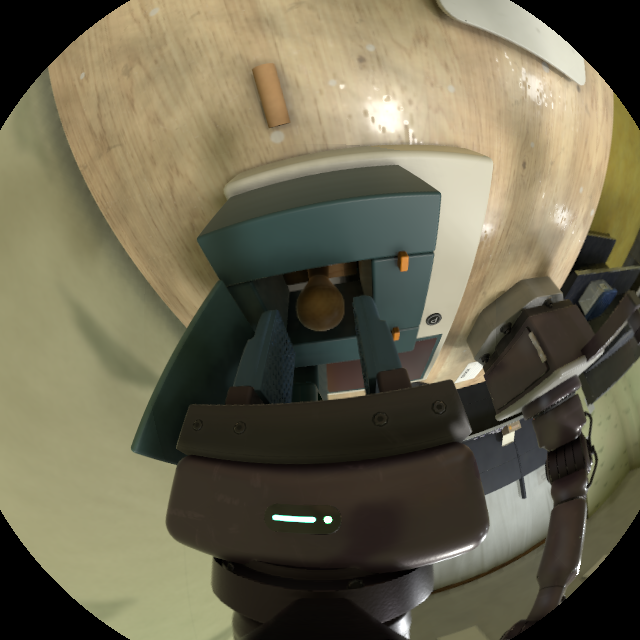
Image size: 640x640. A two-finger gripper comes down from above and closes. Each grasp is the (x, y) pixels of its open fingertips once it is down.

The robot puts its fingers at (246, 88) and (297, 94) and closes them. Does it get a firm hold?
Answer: Yes

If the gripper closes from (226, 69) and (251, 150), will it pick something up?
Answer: No

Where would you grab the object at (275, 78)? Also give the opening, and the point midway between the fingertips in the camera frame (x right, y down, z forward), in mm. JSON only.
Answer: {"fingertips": [[248, 103], [297, 90]], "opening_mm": 41, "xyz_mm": [-37, -176, 111]}

